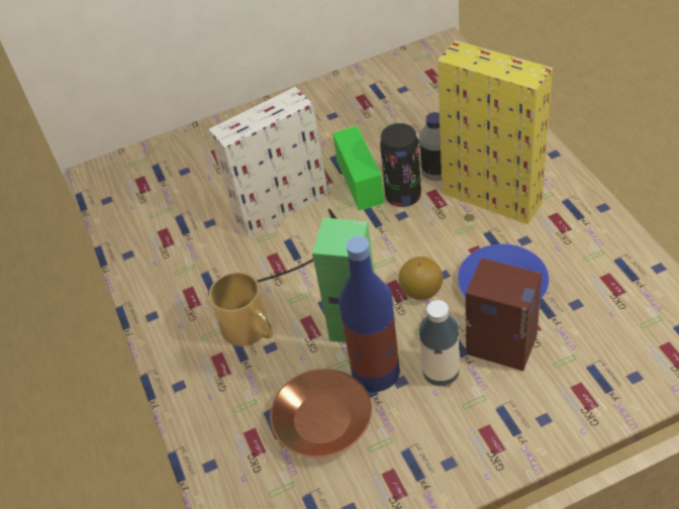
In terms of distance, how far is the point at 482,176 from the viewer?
1599mm

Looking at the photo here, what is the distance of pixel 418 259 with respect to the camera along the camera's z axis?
1.513 metres

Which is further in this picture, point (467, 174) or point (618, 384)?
point (467, 174)

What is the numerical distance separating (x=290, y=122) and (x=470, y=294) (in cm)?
44.4

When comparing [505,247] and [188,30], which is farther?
[188,30]

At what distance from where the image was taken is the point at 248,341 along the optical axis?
151.1 centimetres

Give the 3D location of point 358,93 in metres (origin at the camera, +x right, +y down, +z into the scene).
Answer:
(0.038, -0.329, 1.905)

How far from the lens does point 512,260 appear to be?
156.2 centimetres

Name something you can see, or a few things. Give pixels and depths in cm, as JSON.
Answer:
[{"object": "bottle", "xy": [368, 321], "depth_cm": 129.7}, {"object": "box", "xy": [271, 161], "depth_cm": 158.8}]

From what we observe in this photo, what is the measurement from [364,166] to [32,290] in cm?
152.7

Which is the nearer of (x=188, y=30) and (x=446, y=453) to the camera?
(x=446, y=453)

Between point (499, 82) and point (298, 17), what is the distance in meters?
0.561

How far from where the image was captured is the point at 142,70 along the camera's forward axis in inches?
69.77

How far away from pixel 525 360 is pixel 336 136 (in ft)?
1.837

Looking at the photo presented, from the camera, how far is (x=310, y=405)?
1.425 meters

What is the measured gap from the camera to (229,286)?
1518 mm

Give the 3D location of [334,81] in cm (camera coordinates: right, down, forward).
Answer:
(-0.9, -36.0, 193.9)

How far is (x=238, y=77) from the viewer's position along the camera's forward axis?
6.149ft
